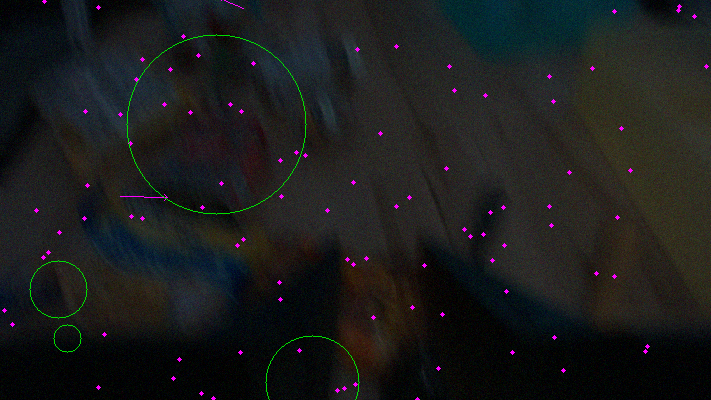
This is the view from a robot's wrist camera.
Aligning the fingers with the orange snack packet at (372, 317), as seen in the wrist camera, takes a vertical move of 3.3 in down.
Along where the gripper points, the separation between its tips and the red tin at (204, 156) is 6.2 in.
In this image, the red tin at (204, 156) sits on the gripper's left.
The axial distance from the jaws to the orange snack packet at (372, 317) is 3.0 in.
